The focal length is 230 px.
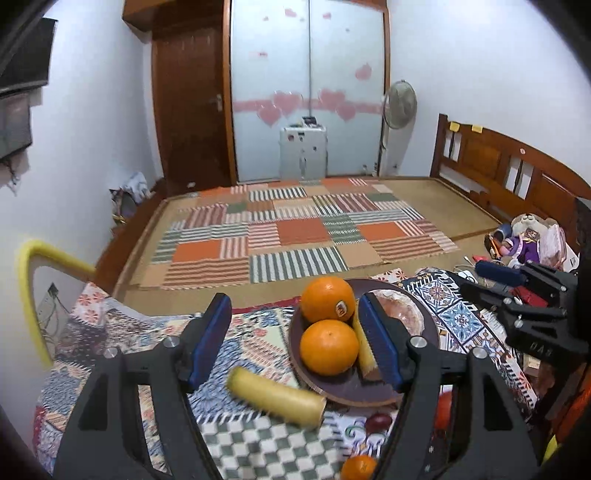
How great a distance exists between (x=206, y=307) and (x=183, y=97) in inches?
97.10

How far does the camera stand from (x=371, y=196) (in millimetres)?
1132

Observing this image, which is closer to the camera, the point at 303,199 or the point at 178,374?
the point at 178,374

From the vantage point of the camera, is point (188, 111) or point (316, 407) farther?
point (188, 111)

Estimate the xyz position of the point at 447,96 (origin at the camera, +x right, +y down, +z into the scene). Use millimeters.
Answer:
(1119, -1044, 1151)

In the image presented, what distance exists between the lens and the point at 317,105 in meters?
1.821

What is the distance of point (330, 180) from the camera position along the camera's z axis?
4.391 ft

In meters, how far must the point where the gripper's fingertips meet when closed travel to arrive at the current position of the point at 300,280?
0.514

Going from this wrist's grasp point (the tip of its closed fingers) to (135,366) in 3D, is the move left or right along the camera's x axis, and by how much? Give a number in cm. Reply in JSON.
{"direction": "left", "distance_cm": 5.9}

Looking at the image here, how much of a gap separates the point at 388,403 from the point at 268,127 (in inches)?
82.06

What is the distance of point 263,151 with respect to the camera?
6.485 ft

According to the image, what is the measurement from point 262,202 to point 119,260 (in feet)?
2.278

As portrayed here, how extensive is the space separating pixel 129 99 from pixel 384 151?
260.4 centimetres

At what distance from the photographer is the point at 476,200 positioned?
3.712 feet

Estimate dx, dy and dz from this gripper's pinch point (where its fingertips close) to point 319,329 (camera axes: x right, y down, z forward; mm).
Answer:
(25, 62, 97)

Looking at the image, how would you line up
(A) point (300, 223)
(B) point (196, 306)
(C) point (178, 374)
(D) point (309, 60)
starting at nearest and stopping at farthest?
(C) point (178, 374) → (B) point (196, 306) → (A) point (300, 223) → (D) point (309, 60)

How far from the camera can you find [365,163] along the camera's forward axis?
220.0 centimetres

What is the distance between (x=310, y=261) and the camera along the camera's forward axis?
2.331ft

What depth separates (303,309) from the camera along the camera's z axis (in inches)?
10.56

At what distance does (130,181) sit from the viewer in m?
1.398

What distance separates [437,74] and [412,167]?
35.31 inches

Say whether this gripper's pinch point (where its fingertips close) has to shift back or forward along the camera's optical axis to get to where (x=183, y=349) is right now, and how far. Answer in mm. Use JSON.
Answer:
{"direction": "back", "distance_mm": 60}

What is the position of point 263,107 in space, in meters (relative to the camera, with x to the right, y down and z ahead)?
(-0.289, -1.152, 1.756)

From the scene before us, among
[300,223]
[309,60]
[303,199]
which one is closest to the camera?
[300,223]

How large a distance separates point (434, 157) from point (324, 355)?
1.782 m

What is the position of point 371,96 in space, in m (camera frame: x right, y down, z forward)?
(0.735, -1.393, 1.825)
